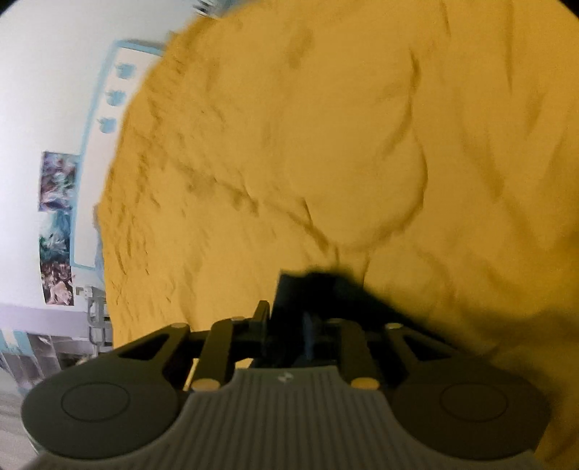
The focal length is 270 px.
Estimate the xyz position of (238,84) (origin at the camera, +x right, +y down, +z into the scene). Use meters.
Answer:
(-0.066, -0.223, 0.328)

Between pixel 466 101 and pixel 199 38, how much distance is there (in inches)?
38.23

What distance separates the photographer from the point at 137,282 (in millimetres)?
825

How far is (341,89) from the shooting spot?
0.531 feet

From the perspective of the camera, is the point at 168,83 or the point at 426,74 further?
the point at 168,83

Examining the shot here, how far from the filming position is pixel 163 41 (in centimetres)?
112.9

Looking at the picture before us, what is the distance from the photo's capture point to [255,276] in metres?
0.221

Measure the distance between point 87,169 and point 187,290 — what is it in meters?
1.511

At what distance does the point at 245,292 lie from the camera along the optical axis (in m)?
0.231

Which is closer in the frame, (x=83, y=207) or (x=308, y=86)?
(x=308, y=86)

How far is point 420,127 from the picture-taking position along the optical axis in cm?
11.8

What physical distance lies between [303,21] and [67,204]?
1.801 metres

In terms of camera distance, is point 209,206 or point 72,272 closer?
point 209,206

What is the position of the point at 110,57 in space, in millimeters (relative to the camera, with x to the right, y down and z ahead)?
(-973, -1046, 1008)

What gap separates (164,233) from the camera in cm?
52.4

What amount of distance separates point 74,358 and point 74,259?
1171 millimetres

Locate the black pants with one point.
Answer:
[318, 293]

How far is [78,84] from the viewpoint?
3.293 ft
